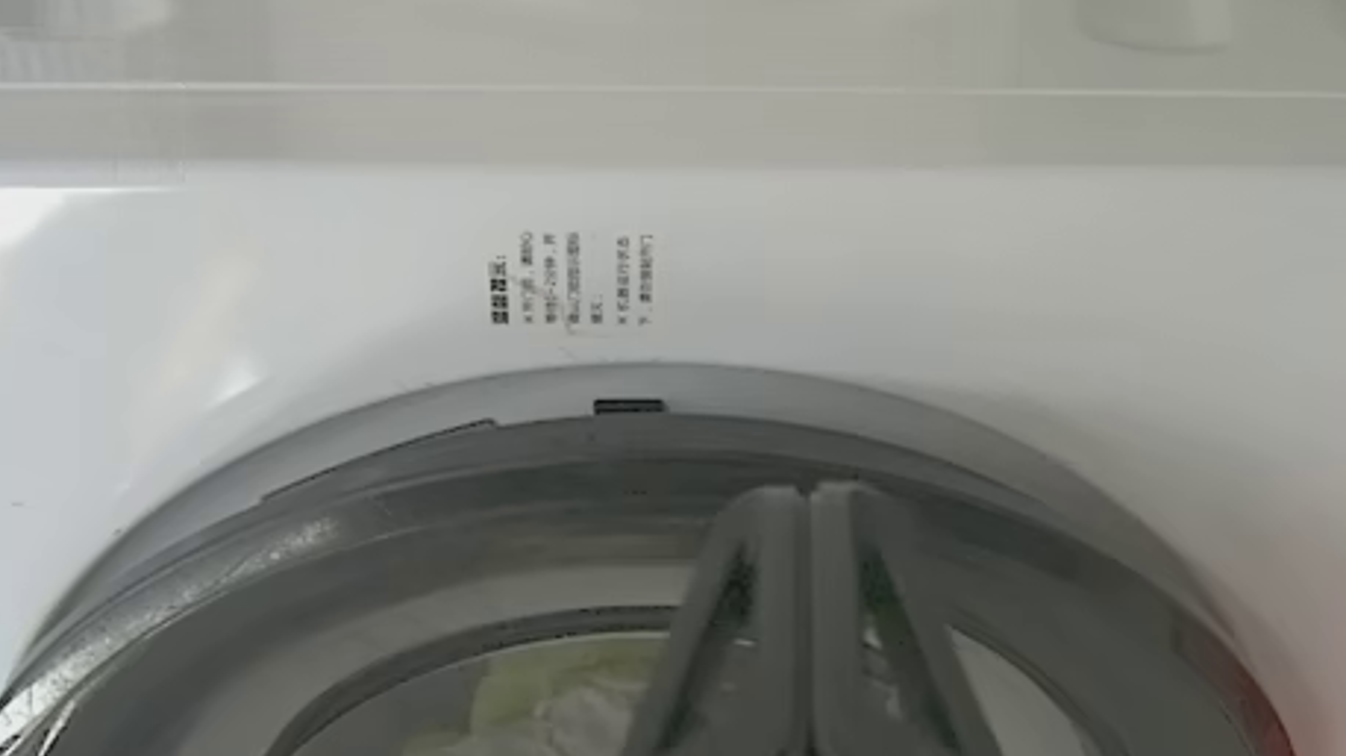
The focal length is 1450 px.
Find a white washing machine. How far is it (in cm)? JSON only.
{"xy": [119, 275], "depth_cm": 37.4}
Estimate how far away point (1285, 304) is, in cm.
39.7
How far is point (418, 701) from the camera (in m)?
0.48
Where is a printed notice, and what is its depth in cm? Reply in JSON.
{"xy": [574, 275], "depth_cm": 37.8}
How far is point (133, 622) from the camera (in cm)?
39.4
